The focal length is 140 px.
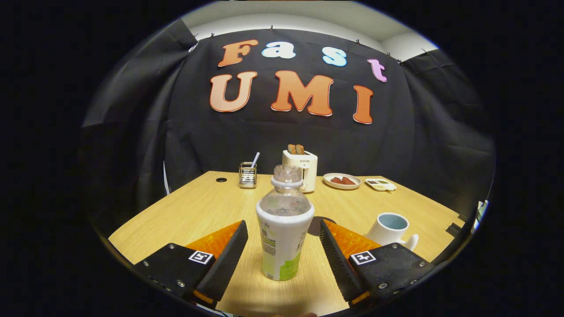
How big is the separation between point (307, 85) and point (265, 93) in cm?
26.3

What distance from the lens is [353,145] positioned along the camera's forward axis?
0.86 metres

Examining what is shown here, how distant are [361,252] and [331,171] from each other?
84.4cm

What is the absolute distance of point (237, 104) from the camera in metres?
0.75

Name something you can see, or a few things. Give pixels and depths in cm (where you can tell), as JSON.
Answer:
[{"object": "cream toaster", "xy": [306, 167], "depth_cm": 51.2}, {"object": "dark round coaster", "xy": [318, 226]}, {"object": "round plate", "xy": [342, 181], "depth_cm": 60.4}, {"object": "cup", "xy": [390, 229], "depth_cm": 15.2}, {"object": "bottle", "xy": [284, 229], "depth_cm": 11.5}, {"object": "wooden table", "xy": [198, 211], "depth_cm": 33.4}]

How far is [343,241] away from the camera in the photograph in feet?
0.31

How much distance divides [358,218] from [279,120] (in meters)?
0.68

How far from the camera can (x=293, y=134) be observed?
806 mm

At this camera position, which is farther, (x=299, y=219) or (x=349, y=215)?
(x=349, y=215)

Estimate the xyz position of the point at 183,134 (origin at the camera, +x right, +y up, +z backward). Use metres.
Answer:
(-0.662, 0.221, -0.748)

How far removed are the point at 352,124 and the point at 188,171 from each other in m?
1.12

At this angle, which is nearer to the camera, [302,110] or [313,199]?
[313,199]

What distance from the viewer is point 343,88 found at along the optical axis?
0.77 metres

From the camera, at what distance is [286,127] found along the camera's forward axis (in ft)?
2.61

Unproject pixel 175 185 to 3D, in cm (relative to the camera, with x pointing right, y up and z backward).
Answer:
(-73.8, -16.3, -74.8)

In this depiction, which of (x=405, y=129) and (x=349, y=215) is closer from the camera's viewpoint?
(x=349, y=215)

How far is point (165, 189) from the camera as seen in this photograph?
688 mm

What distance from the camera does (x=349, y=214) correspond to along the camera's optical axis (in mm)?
362
